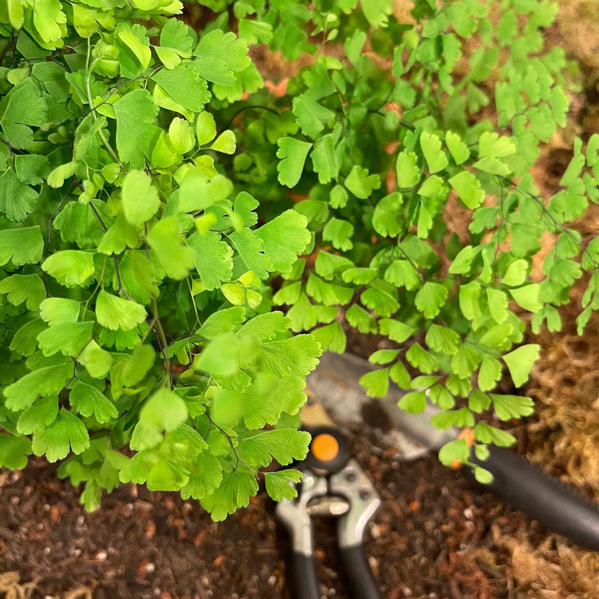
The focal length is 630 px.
Which is further into the scene, the small green leaflet at (61, 437) or the blurred metal trowel at (363, 409)? -> the blurred metal trowel
Which is further into the scene, pixel (496, 461) or pixel (108, 212)? -> pixel (496, 461)
Which is further into the scene, pixel (325, 439) or pixel (149, 157)? -> pixel (325, 439)
Please determine how far apart the small green leaflet at (61, 437) and the blurred metal trowel at (363, 409) are. No need to be exact. -> approx. 23 cm
